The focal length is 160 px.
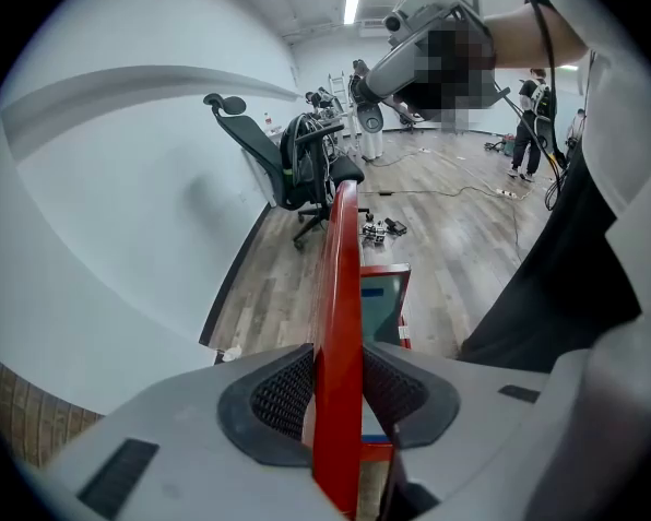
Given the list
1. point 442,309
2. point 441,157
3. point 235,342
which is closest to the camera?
point 442,309

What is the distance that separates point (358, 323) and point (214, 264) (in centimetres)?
124.5

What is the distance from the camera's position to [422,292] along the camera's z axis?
2.602 ft

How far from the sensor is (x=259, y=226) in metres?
1.65

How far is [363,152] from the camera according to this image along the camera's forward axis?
247.9 centimetres

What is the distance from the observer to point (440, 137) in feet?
10.22

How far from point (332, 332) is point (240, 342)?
3.243 feet

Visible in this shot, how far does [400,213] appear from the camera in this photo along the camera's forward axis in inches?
50.62

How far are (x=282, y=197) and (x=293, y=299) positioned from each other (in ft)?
2.04

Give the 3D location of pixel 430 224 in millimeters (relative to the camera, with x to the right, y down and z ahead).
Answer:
(801, -280, 1111)

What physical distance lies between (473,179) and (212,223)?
8.906 ft

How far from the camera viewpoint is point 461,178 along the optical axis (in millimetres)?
1506

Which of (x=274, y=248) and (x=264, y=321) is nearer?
(x=264, y=321)

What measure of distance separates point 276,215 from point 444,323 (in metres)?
1.75

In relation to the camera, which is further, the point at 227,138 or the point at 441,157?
the point at 441,157

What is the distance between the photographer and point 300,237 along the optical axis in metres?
1.36

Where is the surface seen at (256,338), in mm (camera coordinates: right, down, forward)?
(-392, 432, 842)

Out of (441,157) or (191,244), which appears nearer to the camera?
(191,244)

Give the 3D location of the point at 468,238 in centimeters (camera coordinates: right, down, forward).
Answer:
(100.1, -16.0, 93.2)

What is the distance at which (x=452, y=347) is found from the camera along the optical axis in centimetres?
56.7

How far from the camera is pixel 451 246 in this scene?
93.2 cm

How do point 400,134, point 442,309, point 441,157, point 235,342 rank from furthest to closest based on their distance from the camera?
point 400,134, point 441,157, point 235,342, point 442,309

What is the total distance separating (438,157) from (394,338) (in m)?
2.96
